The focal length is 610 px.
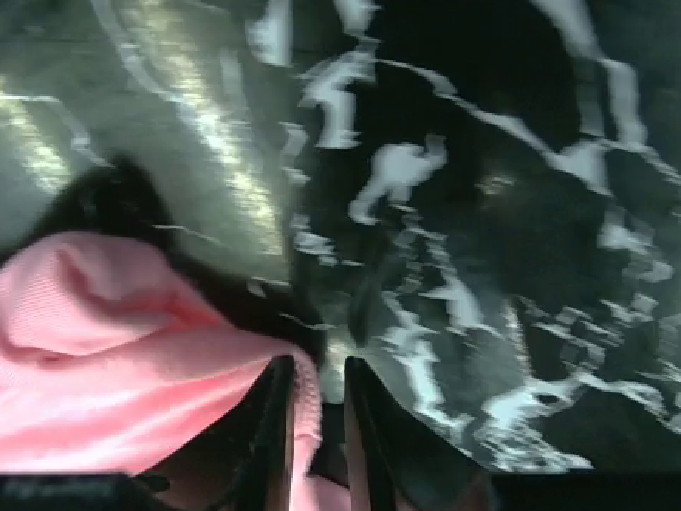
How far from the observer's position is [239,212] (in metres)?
0.130

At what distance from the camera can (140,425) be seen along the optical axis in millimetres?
158

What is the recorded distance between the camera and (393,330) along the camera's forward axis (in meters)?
0.148

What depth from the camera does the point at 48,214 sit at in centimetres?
13.3

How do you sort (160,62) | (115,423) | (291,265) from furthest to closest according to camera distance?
(115,423) > (291,265) > (160,62)

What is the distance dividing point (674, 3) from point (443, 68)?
37 mm

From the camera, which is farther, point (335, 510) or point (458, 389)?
point (335, 510)

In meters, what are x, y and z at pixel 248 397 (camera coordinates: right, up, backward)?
(-0.018, -0.027, -0.114)

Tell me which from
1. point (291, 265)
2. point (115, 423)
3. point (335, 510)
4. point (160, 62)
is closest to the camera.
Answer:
point (160, 62)

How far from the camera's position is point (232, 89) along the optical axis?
113 millimetres

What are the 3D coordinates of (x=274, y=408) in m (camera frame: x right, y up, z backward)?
(-0.012, -0.027, -0.107)

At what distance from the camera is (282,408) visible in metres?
0.109

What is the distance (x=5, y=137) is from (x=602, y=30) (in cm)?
11.4

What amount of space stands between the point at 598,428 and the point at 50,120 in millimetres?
155

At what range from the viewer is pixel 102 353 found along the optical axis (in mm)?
146

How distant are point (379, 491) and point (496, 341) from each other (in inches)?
3.32

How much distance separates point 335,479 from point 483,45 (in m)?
0.136

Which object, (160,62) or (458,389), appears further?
(458,389)

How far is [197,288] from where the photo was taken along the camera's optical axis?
0.472 ft

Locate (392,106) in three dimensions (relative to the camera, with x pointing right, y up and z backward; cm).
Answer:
(0.9, 2.7, -11.3)

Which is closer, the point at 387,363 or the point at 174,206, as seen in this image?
the point at 174,206

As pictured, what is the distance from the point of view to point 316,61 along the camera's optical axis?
4.30 inches

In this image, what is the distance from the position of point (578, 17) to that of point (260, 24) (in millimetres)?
53
